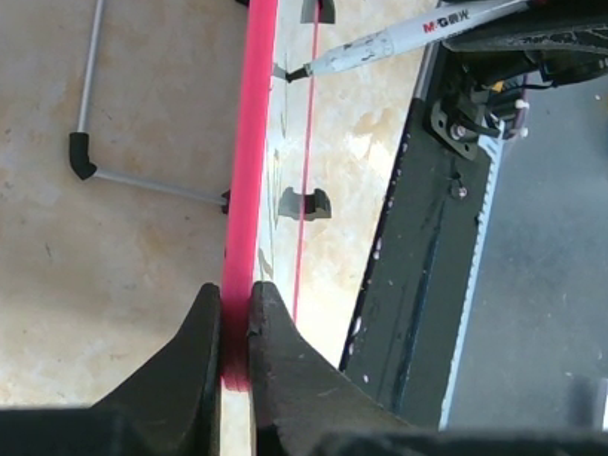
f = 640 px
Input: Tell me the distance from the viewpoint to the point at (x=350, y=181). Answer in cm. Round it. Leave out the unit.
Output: 50
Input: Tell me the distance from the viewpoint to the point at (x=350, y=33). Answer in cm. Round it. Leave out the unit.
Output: 51
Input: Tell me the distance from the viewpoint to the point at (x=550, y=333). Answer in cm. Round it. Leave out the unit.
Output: 68
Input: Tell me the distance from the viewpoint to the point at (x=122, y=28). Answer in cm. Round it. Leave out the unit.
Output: 37
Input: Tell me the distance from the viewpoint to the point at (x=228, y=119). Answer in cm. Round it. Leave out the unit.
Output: 42
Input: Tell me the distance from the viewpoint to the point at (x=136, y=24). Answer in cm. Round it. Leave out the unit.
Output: 37
